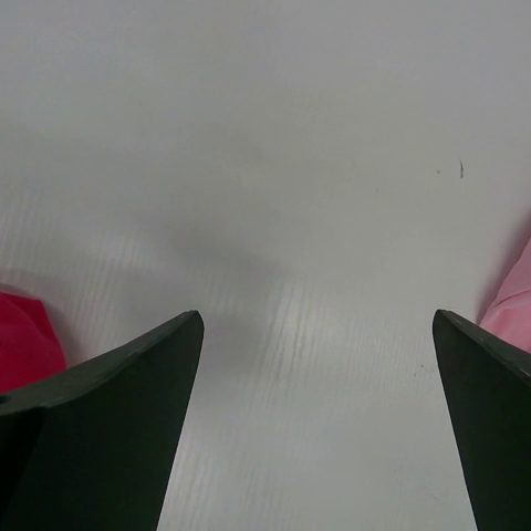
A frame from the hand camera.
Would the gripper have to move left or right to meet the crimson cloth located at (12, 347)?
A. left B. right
A. left
